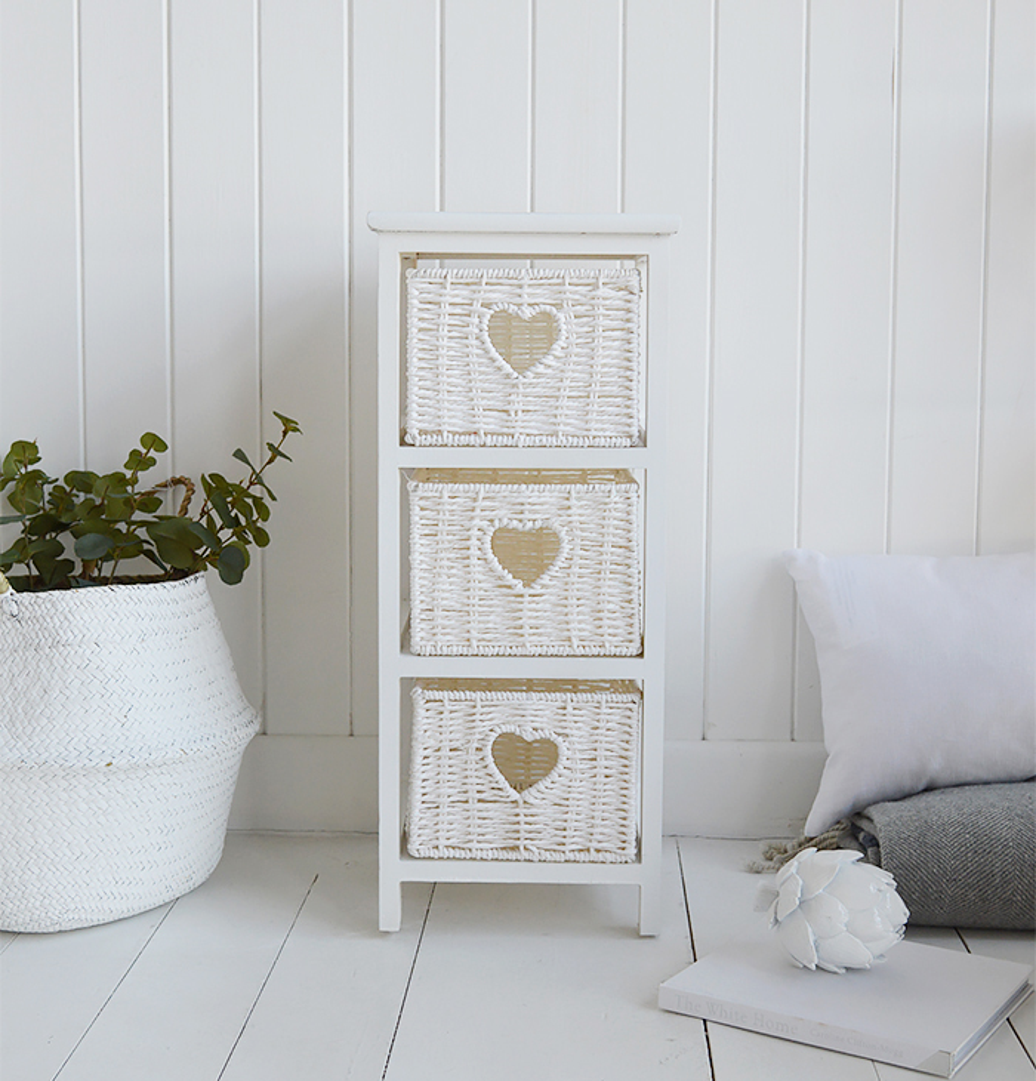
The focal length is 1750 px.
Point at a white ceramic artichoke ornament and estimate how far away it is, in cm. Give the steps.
Location: (836, 911)
Endpoints: (777, 892), (902, 932)
Size in pixels = √((902 − 777)² + (932 − 892)²) = 131 px
Physical size ≈ 10.5 cm
Distance from the camera = focal length × physical size / size in pixels = 1750 × 10.5 / 131 = 140.3 cm
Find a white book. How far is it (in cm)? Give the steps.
Location: (857, 1003)
Endpoints: (659, 988), (1023, 1000)
Size in pixels = √((1023 − 659)² + (1000 − 988)²) = 364 px
Physical size ≈ 28.8 cm
Distance from the camera = focal length × physical size / size in pixels = 1750 × 28.8 / 364 = 138.5 cm
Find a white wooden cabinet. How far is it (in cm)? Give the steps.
Location: (392, 527)
Endpoints: (511, 877), (523, 219)
Size in pixels = √((523 − 511)² + (877 − 219)²) = 658 px
Physical size ≈ 57.1 cm
Distance from the camera = focal length × physical size / size in pixels = 1750 × 57.1 / 658 = 151.9 cm
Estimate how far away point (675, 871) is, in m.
1.697
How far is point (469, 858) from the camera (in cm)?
155.2
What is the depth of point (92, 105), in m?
1.756
